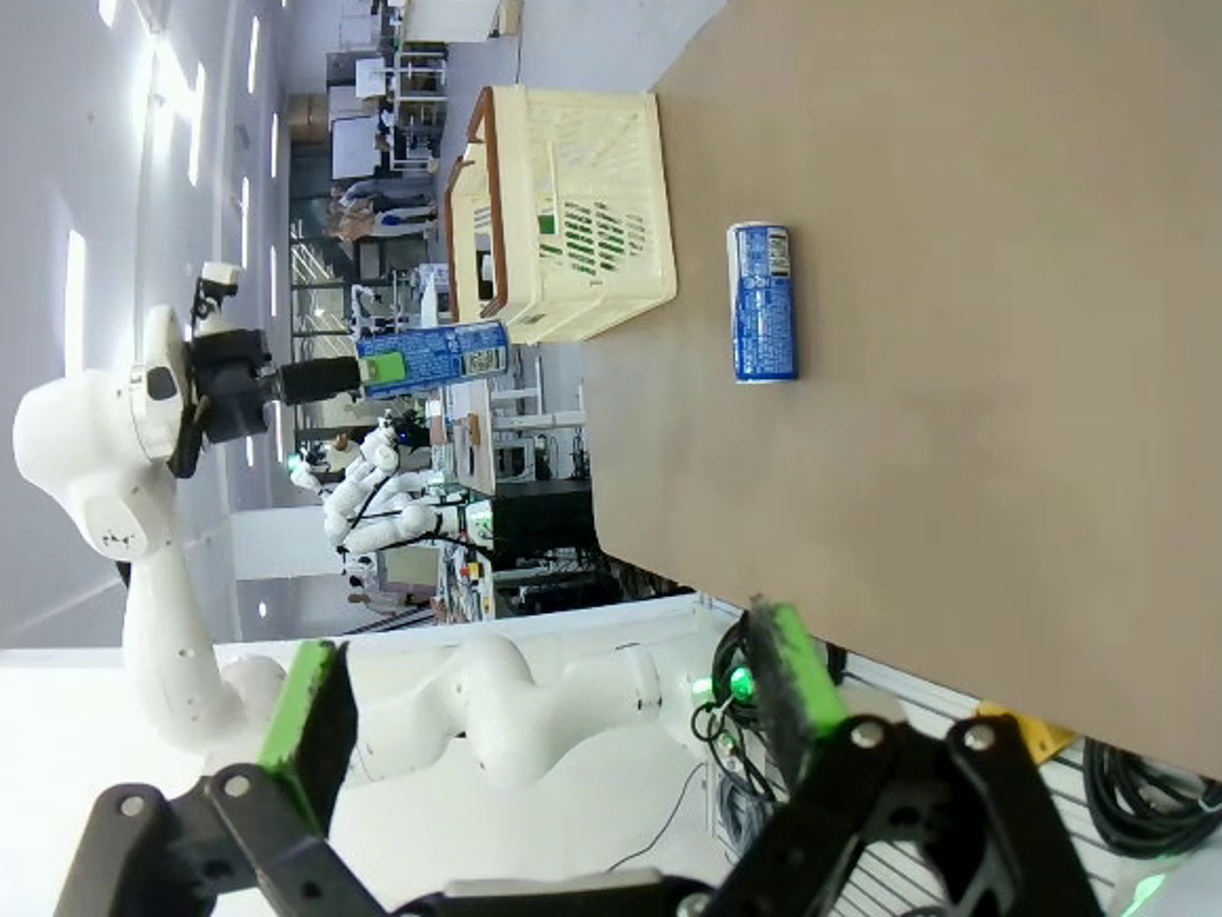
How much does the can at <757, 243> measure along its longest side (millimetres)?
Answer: 131mm
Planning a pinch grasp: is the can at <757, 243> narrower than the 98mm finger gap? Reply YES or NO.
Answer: YES
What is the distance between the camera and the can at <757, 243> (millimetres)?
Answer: 592mm
